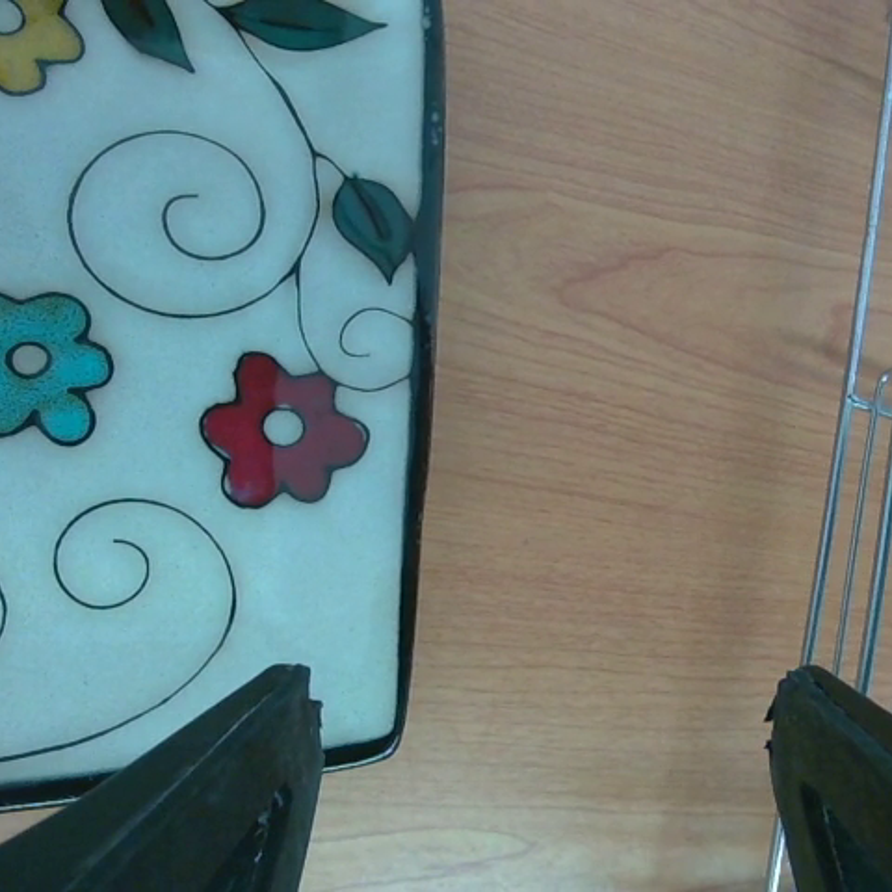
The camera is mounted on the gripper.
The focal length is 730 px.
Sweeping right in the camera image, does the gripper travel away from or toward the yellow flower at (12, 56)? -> Away from
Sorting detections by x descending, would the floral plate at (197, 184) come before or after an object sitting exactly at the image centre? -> After
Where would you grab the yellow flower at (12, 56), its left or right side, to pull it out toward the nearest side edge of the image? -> Left
